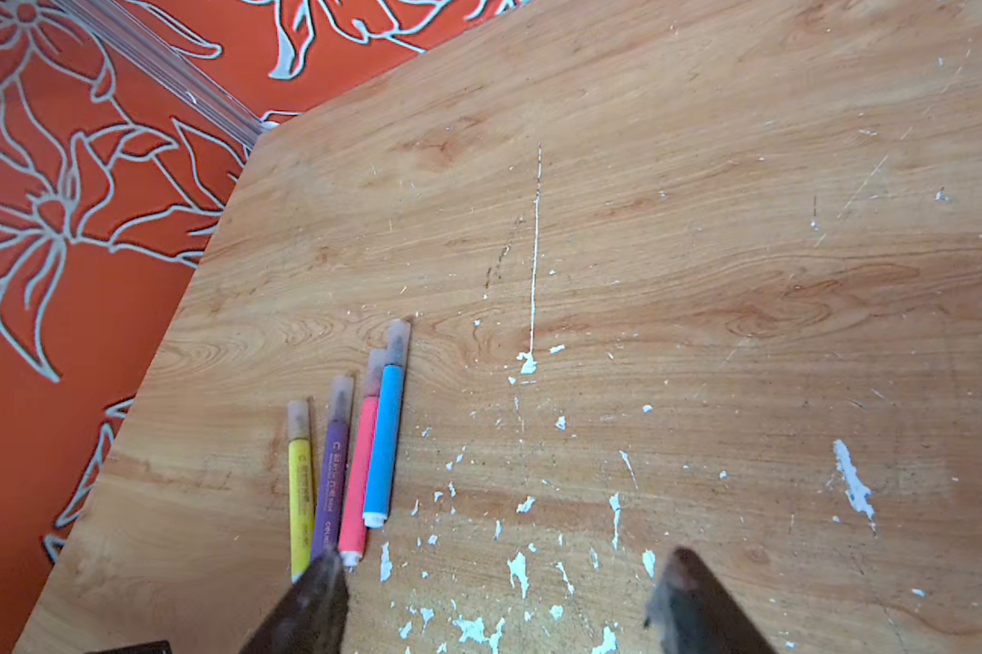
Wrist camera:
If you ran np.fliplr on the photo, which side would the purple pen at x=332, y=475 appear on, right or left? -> right
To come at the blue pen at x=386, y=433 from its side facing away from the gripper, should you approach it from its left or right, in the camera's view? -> left
